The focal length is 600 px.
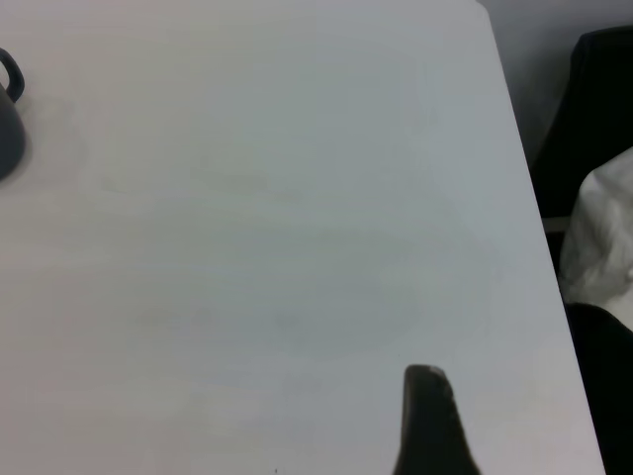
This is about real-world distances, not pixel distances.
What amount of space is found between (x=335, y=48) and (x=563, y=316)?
1.208ft

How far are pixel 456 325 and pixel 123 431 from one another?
0.919 ft

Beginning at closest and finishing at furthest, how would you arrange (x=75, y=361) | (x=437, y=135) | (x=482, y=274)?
(x=75, y=361) < (x=482, y=274) < (x=437, y=135)

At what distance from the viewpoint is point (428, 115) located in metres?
0.636

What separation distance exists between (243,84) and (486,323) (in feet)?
1.119

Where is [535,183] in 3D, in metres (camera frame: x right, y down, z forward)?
(0.343, -0.090, 0.925)

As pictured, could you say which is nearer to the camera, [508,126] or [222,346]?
[222,346]

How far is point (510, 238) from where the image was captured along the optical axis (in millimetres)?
567

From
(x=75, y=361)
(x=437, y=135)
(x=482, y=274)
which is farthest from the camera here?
(x=437, y=135)

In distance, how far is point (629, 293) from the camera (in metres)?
0.733

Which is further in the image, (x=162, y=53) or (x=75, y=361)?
(x=162, y=53)

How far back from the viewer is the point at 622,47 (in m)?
0.759

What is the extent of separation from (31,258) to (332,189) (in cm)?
27.1

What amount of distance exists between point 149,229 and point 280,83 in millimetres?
218

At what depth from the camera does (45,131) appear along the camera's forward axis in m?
0.575

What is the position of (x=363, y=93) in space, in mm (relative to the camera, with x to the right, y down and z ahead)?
(56, -159, 643)

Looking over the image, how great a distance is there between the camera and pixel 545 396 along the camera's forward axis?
0.492 meters

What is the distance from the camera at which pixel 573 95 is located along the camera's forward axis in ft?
2.636

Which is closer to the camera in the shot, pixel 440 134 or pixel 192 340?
pixel 192 340

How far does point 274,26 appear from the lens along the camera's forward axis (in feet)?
2.233

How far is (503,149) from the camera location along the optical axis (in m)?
0.622

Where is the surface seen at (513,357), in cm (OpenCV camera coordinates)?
(16.9, 9.6, 50.7)

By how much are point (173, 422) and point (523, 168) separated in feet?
1.353
